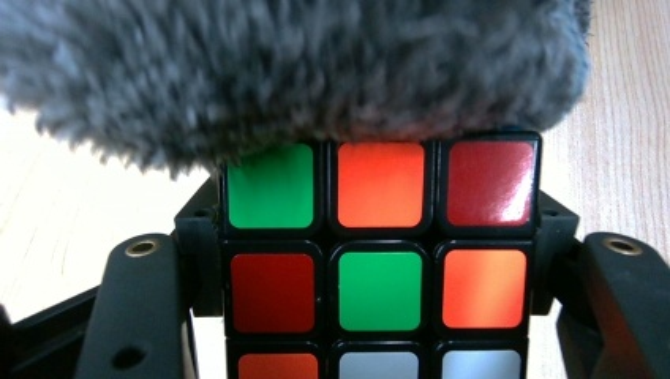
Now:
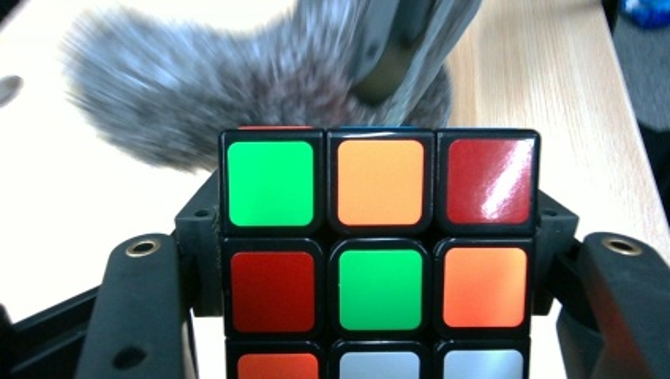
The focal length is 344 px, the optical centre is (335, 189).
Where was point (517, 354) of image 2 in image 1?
moved
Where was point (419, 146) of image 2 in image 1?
moved
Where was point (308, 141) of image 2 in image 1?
moved
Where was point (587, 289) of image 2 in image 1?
on the gripper
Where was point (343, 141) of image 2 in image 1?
moved
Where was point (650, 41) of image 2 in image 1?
out of view
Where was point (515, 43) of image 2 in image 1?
out of view
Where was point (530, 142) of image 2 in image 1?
moved
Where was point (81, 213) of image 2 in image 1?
[37, 149]
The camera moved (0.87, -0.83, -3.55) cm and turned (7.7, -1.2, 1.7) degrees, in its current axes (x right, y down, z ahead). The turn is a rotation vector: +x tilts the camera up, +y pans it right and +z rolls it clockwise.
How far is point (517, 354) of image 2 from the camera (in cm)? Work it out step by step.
Match in image 1: it moved, so can't triangulate
Estimated depth ≈ 7.1 cm
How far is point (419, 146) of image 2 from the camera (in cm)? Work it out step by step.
Match in image 1: it moved, so can't triangulate
Estimated depth ≈ 6.7 cm
